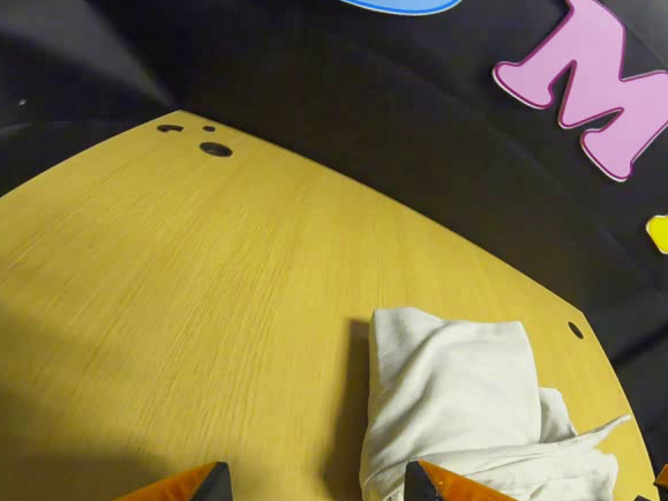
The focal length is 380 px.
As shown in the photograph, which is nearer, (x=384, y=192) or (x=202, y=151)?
(x=202, y=151)

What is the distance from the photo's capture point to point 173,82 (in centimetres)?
60.4

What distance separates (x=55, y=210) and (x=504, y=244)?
780mm

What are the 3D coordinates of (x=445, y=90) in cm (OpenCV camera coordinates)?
(17.2, -28.8, 51.0)

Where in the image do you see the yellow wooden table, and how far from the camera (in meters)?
(137, 320), 0.245 meters

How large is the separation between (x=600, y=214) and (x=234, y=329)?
71.5cm

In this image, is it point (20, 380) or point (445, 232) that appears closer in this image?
point (20, 380)

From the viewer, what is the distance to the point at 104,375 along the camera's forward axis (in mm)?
194

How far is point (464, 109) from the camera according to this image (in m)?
0.528

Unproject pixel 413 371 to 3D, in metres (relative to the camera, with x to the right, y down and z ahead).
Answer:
(0.062, 0.103, 0.262)

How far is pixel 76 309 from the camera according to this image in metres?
0.222

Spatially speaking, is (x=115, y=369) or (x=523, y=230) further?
(x=523, y=230)

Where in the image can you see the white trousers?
(466, 406)

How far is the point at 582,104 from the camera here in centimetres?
45.0

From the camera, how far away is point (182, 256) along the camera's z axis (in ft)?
1.074

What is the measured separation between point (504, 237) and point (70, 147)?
91.8 centimetres

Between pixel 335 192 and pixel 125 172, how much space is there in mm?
360

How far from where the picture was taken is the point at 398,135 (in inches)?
23.68

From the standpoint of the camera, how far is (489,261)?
75.9cm
